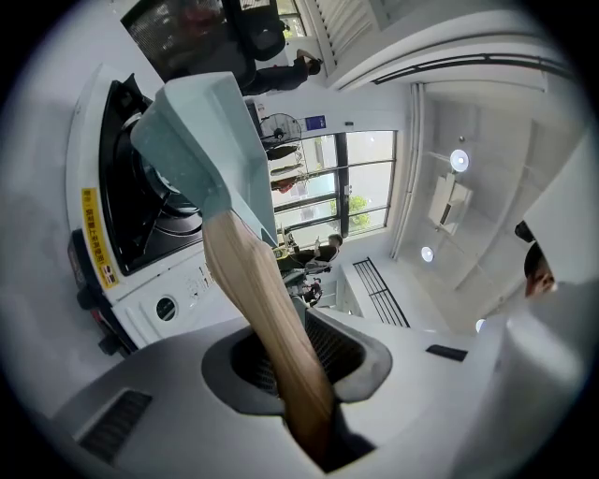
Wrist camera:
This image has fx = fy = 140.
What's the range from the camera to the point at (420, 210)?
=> approx. 147.7 inches
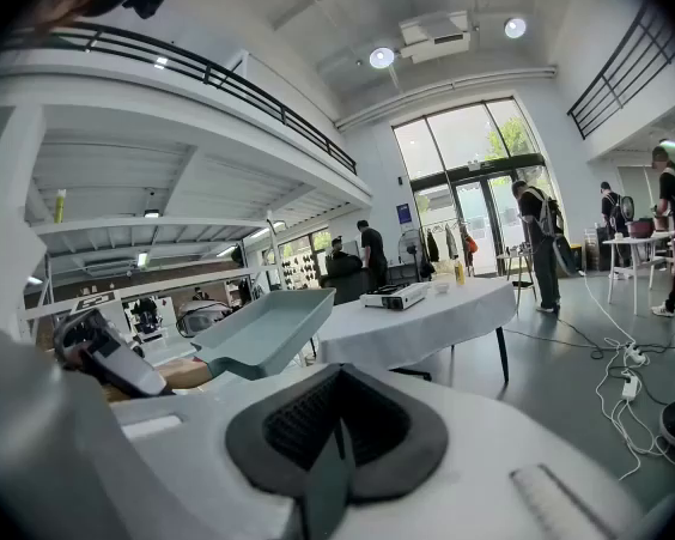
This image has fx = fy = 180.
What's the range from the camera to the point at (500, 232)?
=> approx. 120.7 inches
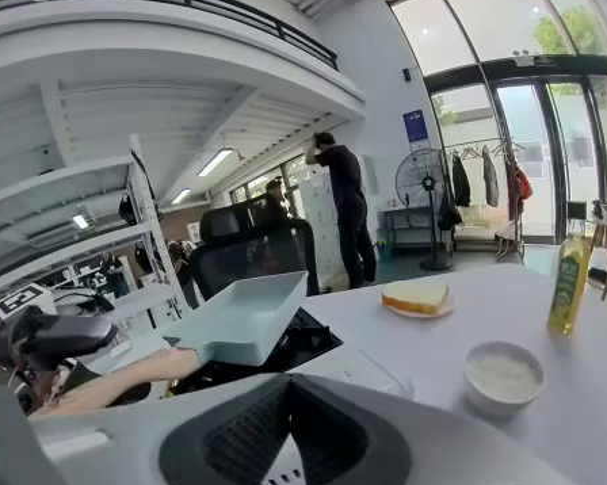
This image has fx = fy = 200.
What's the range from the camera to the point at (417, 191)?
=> approx. 107.2 inches
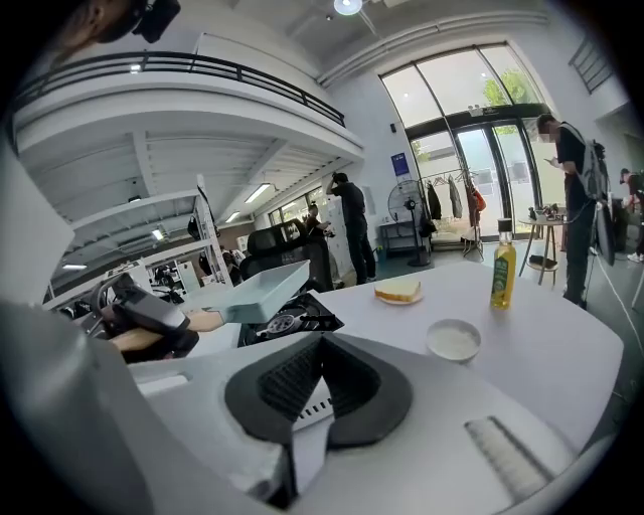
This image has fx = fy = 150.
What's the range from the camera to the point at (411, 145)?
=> approx. 91.3 inches
